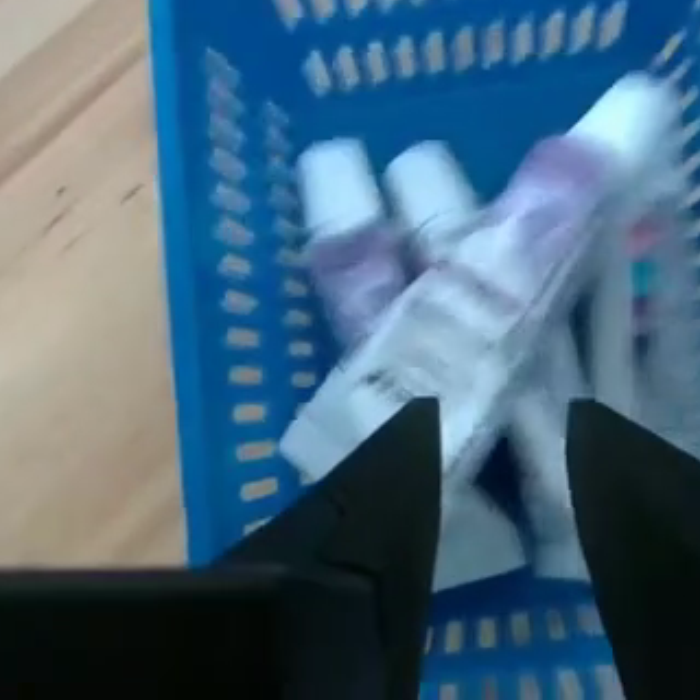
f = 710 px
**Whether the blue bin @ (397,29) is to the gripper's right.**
Nope

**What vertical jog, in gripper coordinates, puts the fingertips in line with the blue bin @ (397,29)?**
Up 6.1 cm

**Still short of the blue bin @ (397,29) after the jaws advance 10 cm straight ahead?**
Nope

